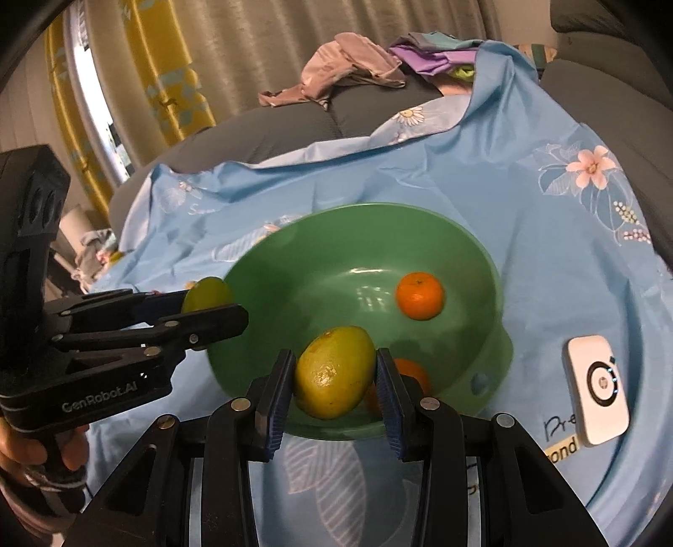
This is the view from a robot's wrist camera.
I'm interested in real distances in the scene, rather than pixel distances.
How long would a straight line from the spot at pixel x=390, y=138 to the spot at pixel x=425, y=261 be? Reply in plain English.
Measured in 3D, the distance from the spot at pixel x=390, y=138 to the spot at pixel x=425, y=261 is 394 mm.

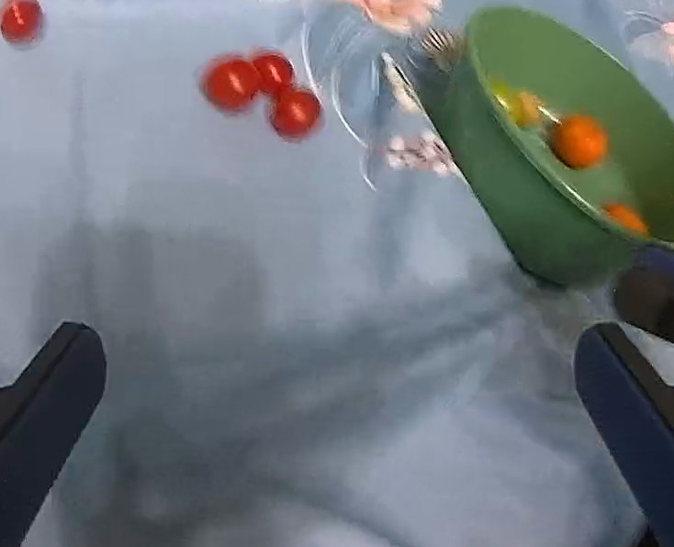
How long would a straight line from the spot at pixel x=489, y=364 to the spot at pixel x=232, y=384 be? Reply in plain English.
Measured in 3D, the distance from the spot at pixel x=489, y=364 to the spot at pixel x=232, y=384 is 121 mm.

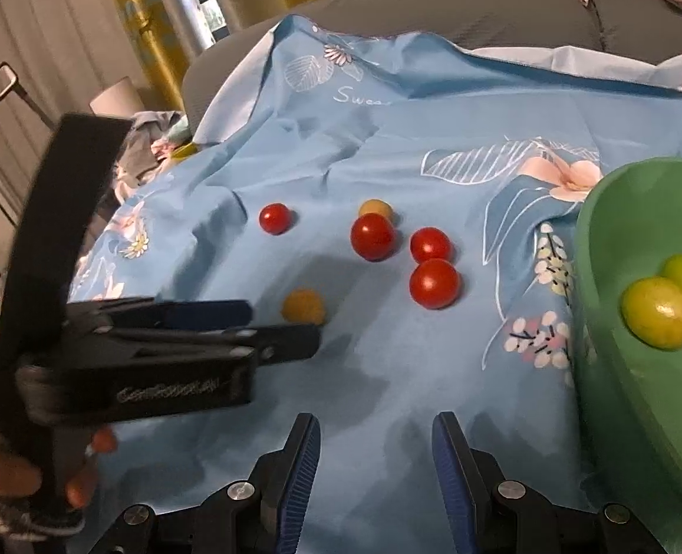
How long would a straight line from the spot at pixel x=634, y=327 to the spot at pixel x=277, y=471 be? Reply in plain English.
Measured in 3D, the distance from the spot at pixel x=634, y=327 to the spot at pixel x=277, y=471 is 173 mm.

